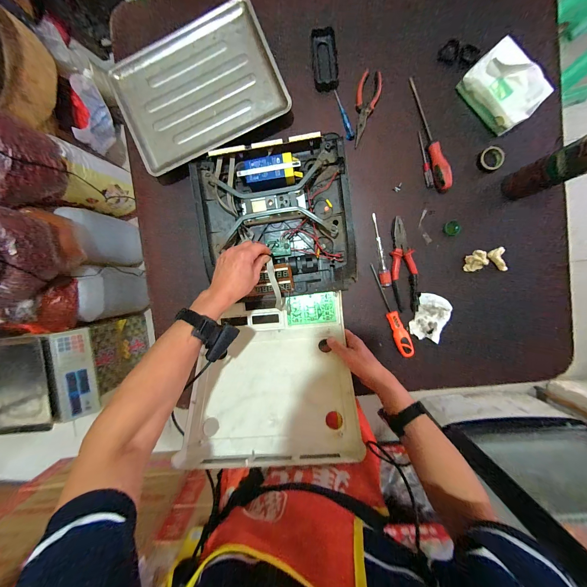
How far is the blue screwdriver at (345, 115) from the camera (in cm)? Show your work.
Edge pixels: (336, 90), (350, 140)
Actual size across the view ≈ 11.6 cm
Apparent size = √((350 − 336)² + (140 − 90)²) = 52 px
Focal length ≈ 250 px
Distance = focal length × actual size ÷ apparent size = 250 × 11.6 ÷ 52 = 55.8 cm
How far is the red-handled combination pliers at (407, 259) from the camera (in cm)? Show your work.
Edge pixels: (397, 215), (402, 312)
Actual size across the view ≈ 21.3 cm
Apparent size = √((402 − 397)² + (312 − 215)²) = 97 px
Distance = focal length × actual size ÷ apparent size = 250 × 21.3 ÷ 97 = 54.9 cm
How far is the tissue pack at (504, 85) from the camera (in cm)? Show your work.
Edge pixels: (477, 115), (533, 61)
Actual size across the view ≈ 15.6 cm
Apparent size = √((533 − 477)² + (115 − 61)²) = 78 px
Distance = focal length × actual size ÷ apparent size = 250 × 15.6 ÷ 78 = 50.0 cm
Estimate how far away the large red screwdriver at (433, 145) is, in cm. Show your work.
Edge pixels: (412, 77), (440, 193)
Actual size across the view ≈ 25.4 cm
Apparent size = √((440 − 412)² + (193 − 77)²) = 119 px
Distance = focal length × actual size ÷ apparent size = 250 × 25.4 ÷ 119 = 53.4 cm
